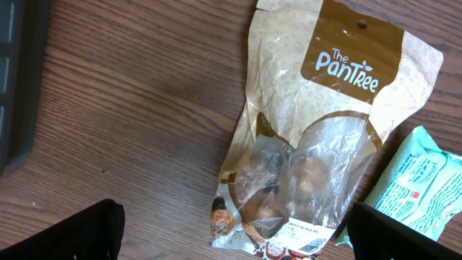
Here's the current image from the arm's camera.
(1) Current distance from fingertips to the green packet?
Solution: About 182 mm from the green packet.
(2) In the wrist camera image, does the gripper need to move up or down to point straight at the brown snack bag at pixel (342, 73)?
Solution: The answer is up.
(3) How much more forward travel do the fingers need to be level with the brown snack bag?
Solution: About 92 mm along the axis.
